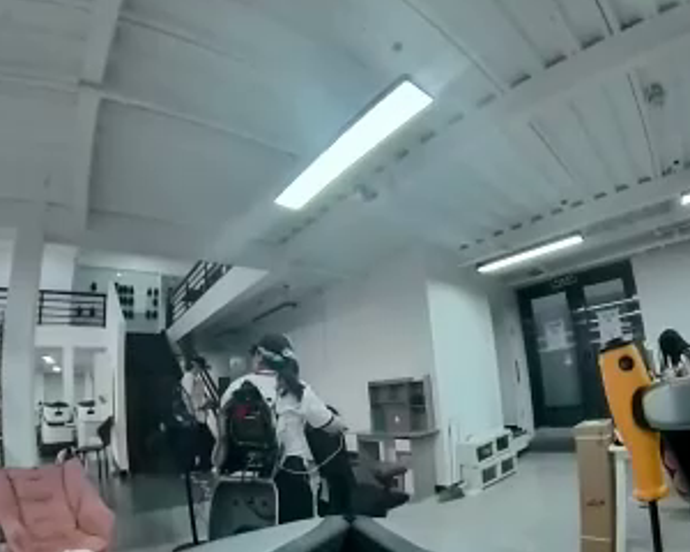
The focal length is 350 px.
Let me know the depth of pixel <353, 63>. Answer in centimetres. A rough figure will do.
181
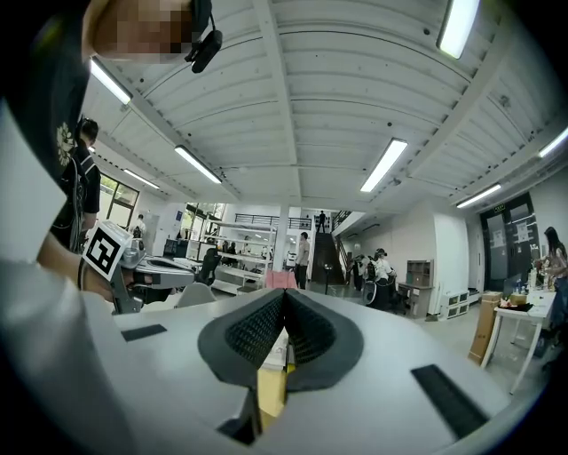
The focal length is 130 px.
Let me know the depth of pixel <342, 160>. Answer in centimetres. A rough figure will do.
211
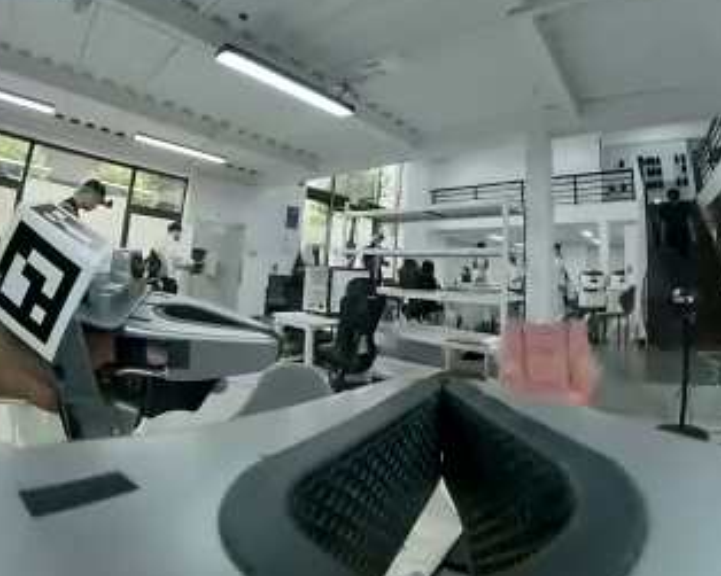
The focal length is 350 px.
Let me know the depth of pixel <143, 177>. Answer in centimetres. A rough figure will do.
573
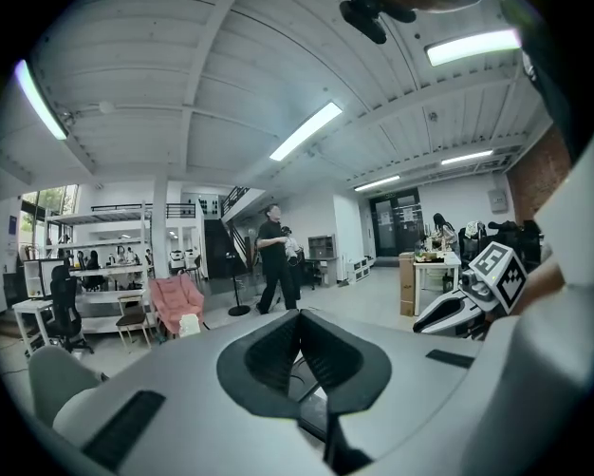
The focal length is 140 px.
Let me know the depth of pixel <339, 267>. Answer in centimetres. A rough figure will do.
369
